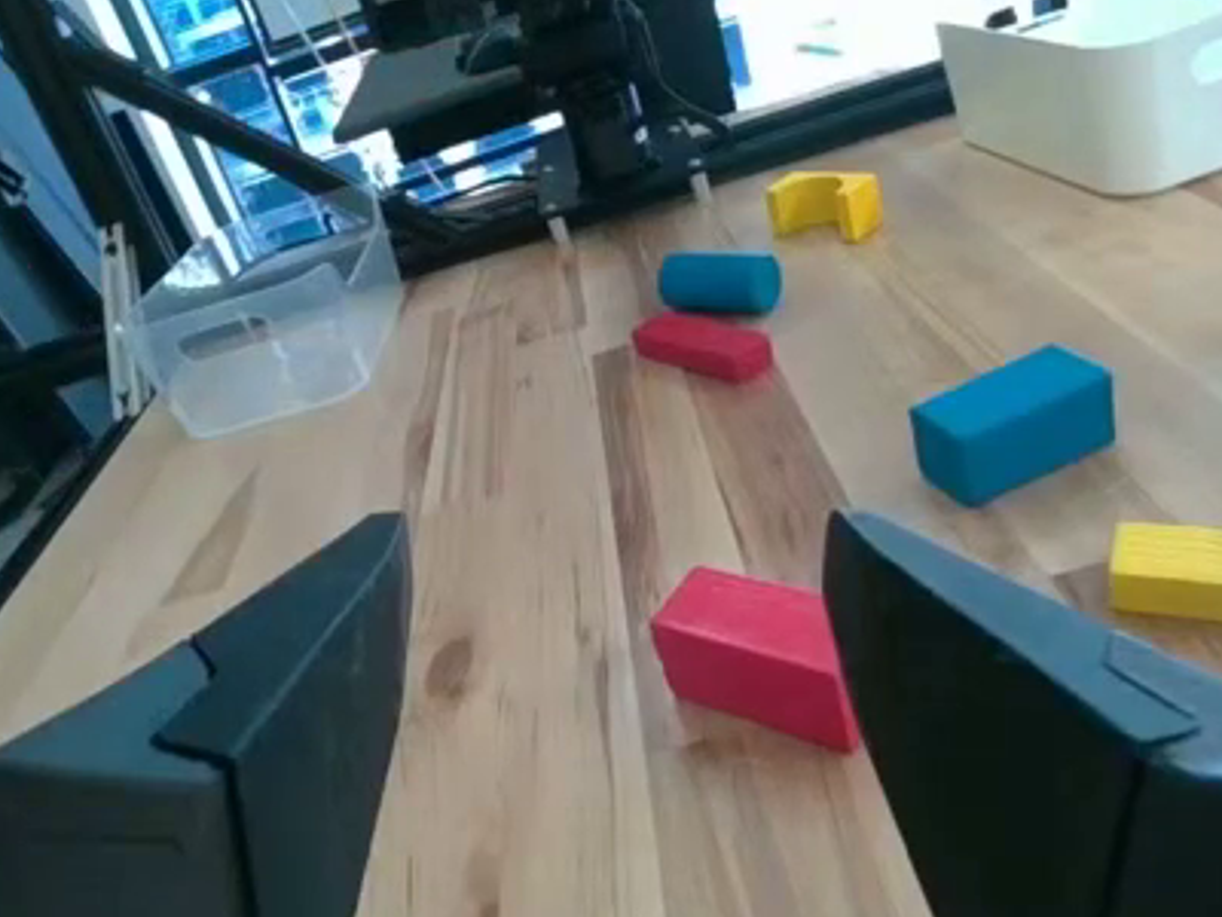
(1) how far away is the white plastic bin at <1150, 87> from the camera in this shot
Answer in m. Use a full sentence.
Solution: Seen from the camera, the white plastic bin at <1150, 87> lies at a depth of 0.470 m.
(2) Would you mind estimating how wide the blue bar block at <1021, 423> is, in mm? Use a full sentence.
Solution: To fit around the blue bar block at <1021, 423>, the fingers should spread 39 mm.
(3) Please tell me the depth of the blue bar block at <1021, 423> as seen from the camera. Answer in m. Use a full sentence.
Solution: The blue bar block at <1021, 423> sits 0.332 m from the camera.
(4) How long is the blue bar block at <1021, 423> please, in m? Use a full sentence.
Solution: The overall length of the blue bar block at <1021, 423> works out to 0.068 m.
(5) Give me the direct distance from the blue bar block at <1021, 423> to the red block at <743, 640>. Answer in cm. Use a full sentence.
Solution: The direct distance between the blue bar block at <1021, 423> and the red block at <743, 640> works out to 13.1 cm.
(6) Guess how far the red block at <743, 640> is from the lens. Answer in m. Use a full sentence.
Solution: In camera coordinates, the red block at <743, 640> has a depth of 0.280 m.
